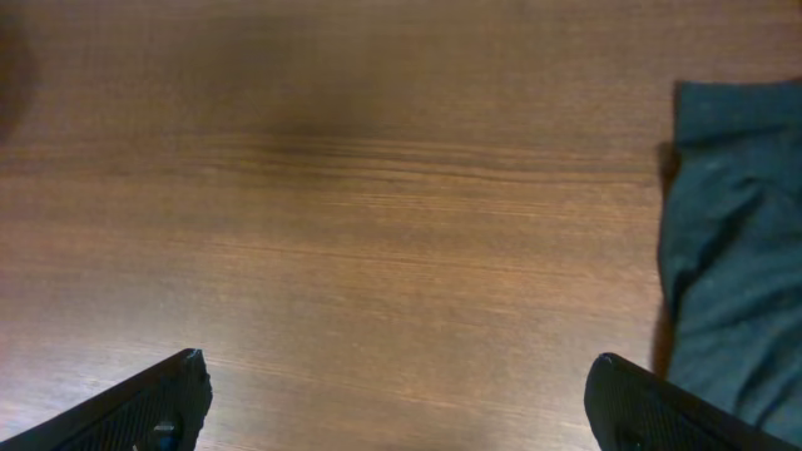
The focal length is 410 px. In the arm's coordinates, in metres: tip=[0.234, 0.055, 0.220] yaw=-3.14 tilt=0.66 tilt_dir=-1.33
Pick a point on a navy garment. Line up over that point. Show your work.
Navy garment: pixel (731, 233)
Spot straight below the gripper: (451, 329)
Error right in the picture ≈ 0.196 m
Error up in the picture ≈ 0.069 m
Picture right, in the arm's axes = (cos(yaw), sin(yaw)) = (cos(-3.14), sin(-3.14)) = (-1.000, -0.002)
Picture up, in the arm's axes = (-sin(yaw), cos(yaw)) = (0.002, -1.000)
Move = error right × picture right + error up × picture up = 0.196 × (-1.000, -0.002) + 0.069 × (0.002, -1.000) = (-0.196, -0.069) m
New position = tip + move = (0.234, 0.055) + (-0.196, -0.069) = (0.038, -0.014) m
Distance to move = √((-0.196)² + (-0.069)²) = 0.208 m
Already lined up (within 0.02 m)? 0.208 ≥ 0.02, so no
